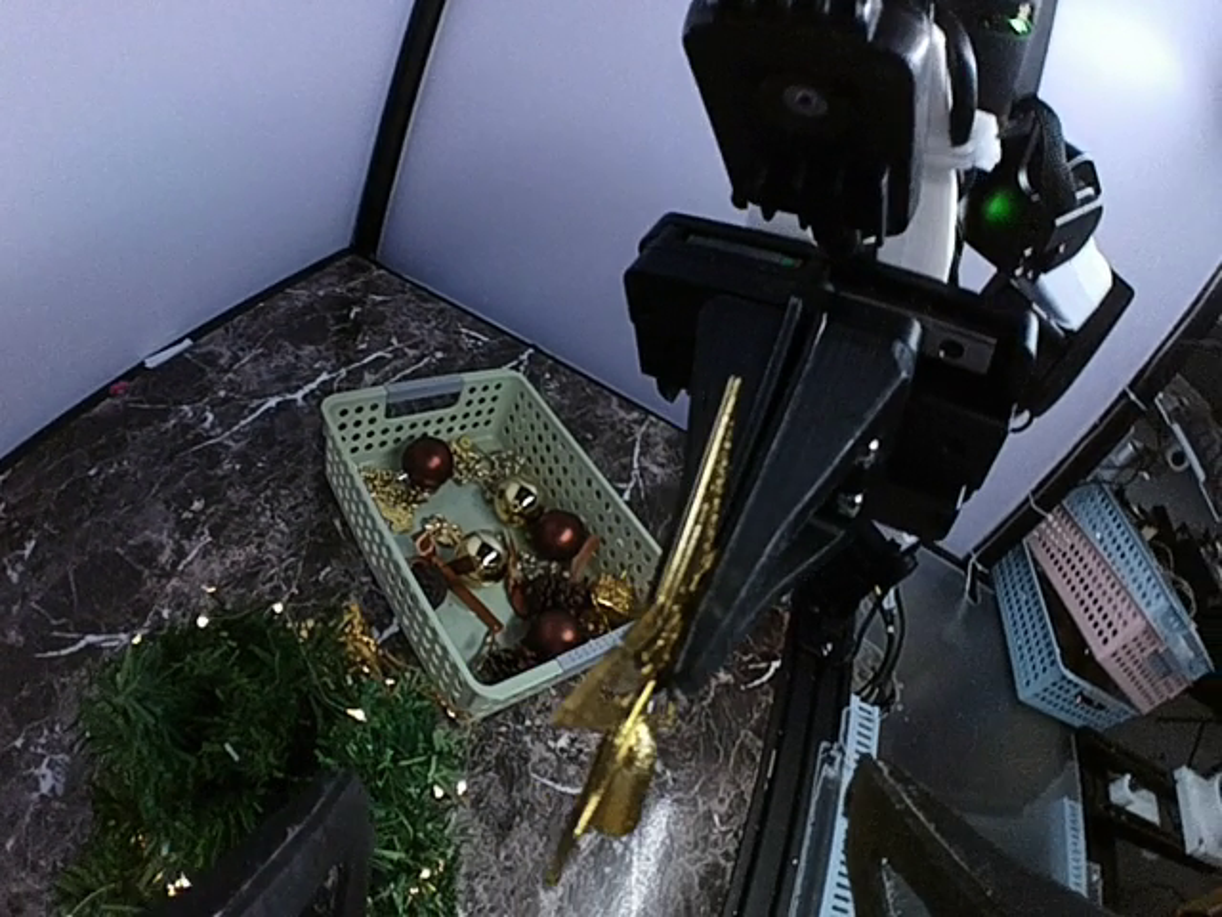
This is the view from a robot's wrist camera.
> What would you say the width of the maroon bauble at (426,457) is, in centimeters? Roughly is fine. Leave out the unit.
4
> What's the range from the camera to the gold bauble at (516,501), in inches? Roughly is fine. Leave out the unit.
23
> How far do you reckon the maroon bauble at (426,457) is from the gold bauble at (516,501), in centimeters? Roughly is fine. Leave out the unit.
9
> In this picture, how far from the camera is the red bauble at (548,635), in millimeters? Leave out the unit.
494
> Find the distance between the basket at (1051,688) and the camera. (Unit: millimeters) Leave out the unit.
655
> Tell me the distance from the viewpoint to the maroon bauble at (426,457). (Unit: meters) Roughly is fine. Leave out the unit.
0.57
